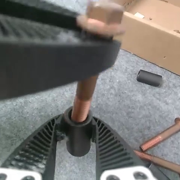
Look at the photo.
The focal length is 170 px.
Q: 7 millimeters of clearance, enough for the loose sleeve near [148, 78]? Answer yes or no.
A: no
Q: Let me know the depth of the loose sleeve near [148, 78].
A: 257 millimeters
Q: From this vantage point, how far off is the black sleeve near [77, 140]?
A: 117 millimeters
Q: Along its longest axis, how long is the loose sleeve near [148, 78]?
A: 37 millimeters
